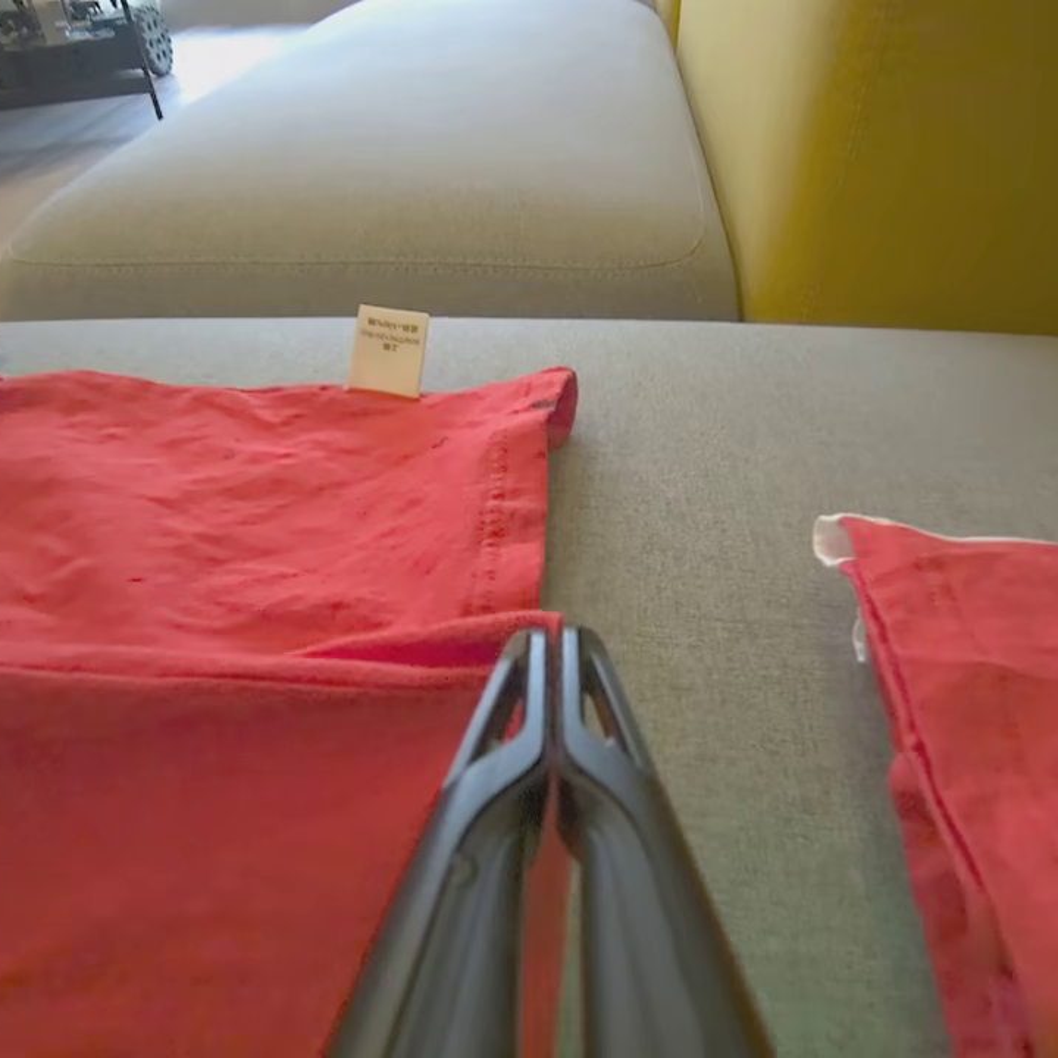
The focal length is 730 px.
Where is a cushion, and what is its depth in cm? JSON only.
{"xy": [447, 163], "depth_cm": 55.0}
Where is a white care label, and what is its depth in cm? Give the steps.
Location: (388, 340)
Edge pixels: (383, 392), (395, 309)
Span in pixels = sqrt((395 - 383)^2 + (392 - 309)^2) = 84 px
Actual span ≈ 3.2 cm
Depth = focal length * actual span / span in pixels = 730 * 3.2 / 84 = 27.8 cm
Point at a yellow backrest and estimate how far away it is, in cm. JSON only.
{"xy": [1042, 166], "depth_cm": 39.2}
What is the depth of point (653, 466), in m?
0.245
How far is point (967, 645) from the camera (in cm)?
13.5
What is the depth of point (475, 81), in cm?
73.1
